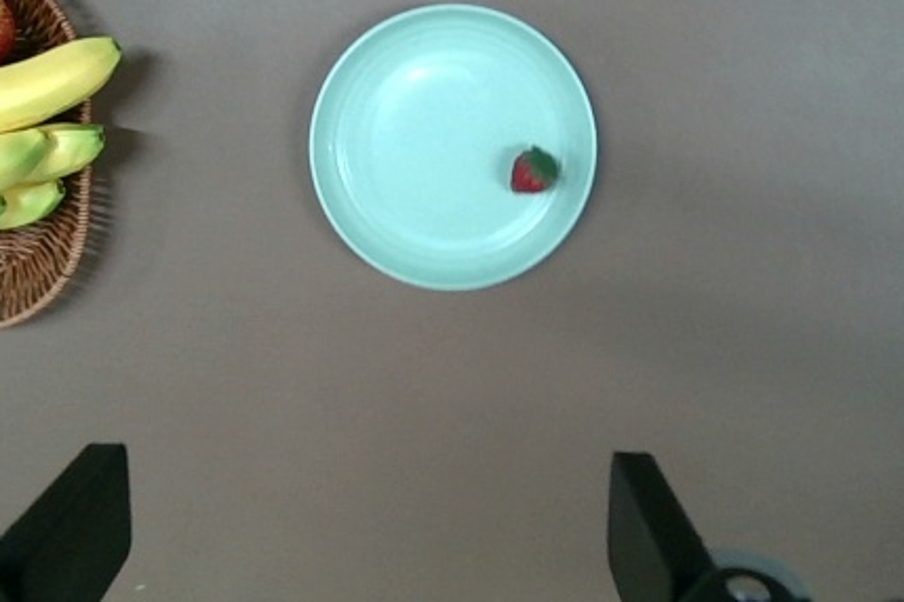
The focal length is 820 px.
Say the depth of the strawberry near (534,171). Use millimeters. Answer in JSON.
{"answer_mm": 562}
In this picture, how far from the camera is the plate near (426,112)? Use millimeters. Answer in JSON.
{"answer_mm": 578}
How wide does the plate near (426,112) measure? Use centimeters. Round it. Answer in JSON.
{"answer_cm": 20}
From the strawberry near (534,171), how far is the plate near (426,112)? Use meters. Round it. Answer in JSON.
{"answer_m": 0.09}
